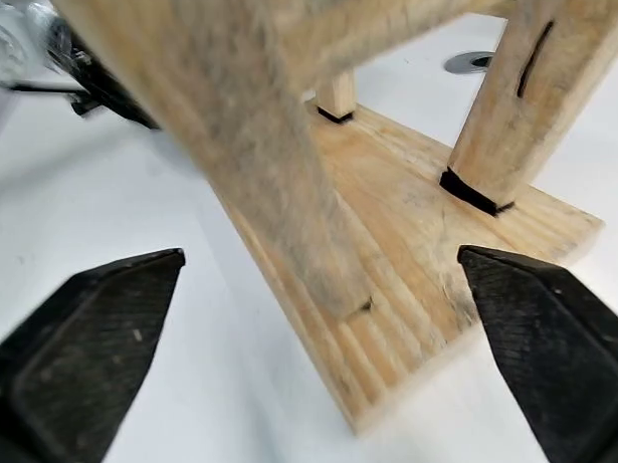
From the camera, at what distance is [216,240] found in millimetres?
216

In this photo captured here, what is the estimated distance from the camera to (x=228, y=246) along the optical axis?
0.686 feet

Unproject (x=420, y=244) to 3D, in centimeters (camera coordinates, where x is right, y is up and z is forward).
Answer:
(6.4, -0.8, 17.4)

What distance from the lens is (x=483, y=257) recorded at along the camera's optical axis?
0.087m

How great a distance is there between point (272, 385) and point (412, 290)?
0.270 ft

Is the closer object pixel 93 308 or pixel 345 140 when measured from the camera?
pixel 93 308

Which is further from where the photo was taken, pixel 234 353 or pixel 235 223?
pixel 235 223

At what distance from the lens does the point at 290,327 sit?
15.7 centimetres

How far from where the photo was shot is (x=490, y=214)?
0.588ft

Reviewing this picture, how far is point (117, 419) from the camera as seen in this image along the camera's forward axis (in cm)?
6.4

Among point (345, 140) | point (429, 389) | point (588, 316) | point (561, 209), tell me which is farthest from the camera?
point (345, 140)

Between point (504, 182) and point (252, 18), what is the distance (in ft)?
0.509

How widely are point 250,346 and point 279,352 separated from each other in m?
0.016

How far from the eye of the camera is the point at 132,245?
0.232 meters

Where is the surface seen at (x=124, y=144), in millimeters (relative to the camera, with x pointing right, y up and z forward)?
(-213, 100, 364)

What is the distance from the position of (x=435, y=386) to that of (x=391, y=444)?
30 mm

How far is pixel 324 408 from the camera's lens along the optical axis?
12.8cm

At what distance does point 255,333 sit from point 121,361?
0.097m

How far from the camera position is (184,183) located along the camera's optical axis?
0.279 m

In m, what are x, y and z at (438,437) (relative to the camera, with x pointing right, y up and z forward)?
(0.050, -0.079, 0.112)

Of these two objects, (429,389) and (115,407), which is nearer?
(115,407)

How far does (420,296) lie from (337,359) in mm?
52

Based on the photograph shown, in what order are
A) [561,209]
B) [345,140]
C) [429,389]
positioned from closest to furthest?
1. [429,389]
2. [561,209]
3. [345,140]
